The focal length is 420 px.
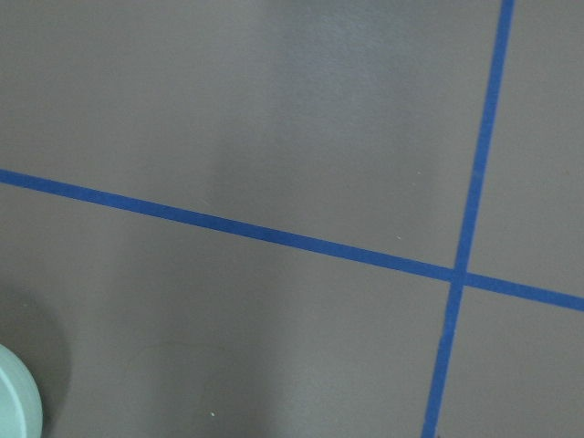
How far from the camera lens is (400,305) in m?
0.32

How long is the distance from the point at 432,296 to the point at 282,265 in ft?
0.38

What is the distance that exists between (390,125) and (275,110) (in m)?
0.09

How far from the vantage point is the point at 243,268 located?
32.0 cm

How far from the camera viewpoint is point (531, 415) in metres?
0.32

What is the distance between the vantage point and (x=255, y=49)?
32.6 cm

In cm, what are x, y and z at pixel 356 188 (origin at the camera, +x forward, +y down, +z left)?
(32.3, -2.2, -4.9)

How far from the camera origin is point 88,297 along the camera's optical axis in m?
0.32

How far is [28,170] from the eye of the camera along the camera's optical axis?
32.1cm

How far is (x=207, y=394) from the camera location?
1.037ft

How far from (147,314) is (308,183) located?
0.16 metres

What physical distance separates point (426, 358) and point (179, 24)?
319mm

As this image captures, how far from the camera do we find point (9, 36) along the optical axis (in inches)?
12.80

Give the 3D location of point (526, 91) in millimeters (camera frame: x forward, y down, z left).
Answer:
(327, -98, -182)

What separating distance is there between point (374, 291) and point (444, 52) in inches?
7.62

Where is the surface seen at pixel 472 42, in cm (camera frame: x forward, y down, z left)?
(32.8, -13.7, -14.0)

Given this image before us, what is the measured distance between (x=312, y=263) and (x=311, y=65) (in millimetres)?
153

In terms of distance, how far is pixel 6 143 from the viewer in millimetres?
322
